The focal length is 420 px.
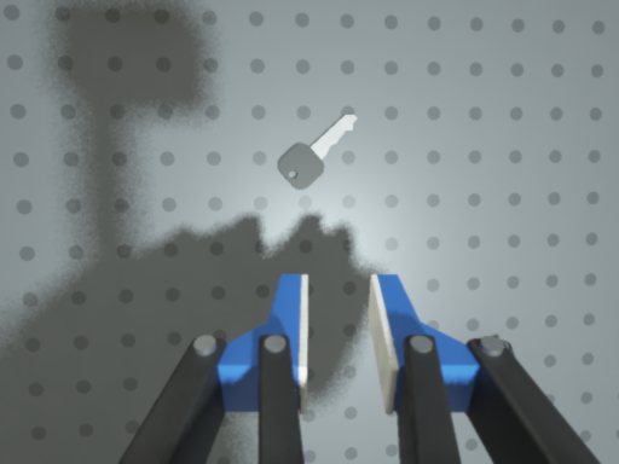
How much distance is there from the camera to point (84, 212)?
0.634 feet

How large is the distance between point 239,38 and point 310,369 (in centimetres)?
16.3

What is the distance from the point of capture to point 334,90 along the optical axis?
7.89 inches

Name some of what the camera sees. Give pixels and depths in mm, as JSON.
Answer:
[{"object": "key", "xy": [312, 155], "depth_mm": 198}]

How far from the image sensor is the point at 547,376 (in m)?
0.22

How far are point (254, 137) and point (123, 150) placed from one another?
6.0 centimetres

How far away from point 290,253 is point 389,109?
85 millimetres

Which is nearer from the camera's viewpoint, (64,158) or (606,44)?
(64,158)

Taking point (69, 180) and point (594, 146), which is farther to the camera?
point (594, 146)

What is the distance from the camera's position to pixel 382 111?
203mm

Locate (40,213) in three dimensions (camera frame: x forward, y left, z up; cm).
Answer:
(19.1, 12.3, 0.9)

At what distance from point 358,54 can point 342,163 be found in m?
0.05

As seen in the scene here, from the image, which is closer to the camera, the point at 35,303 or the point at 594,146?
the point at 35,303

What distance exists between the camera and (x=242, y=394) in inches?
3.64

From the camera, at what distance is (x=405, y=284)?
0.21 meters

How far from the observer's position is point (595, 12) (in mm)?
210

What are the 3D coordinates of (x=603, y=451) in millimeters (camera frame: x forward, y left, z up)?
(228, -160, -119)

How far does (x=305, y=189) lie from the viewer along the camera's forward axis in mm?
202
